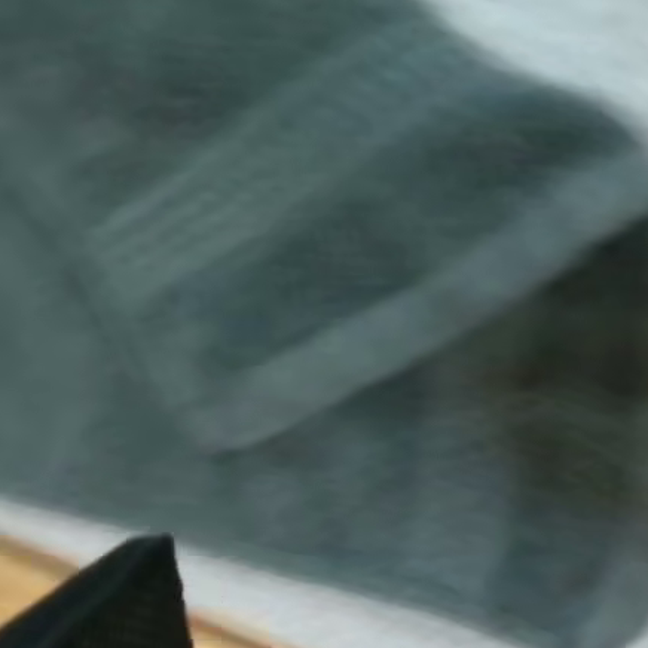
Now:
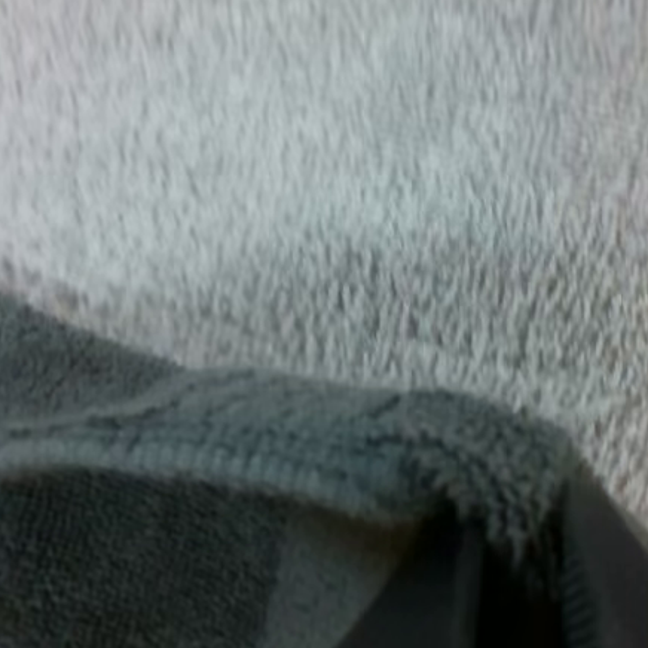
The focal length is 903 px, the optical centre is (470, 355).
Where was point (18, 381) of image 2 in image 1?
out of view
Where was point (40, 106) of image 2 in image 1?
out of view
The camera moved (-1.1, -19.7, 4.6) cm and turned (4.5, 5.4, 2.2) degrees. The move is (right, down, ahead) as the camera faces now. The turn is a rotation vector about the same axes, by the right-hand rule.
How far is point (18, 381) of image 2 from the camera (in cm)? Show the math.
In image 1: out of view, so can't triangulate
Depth by eye ≈ 18.5 cm
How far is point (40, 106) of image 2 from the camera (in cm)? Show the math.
In image 1: out of view, so can't triangulate
Depth by eye ≈ 17.6 cm
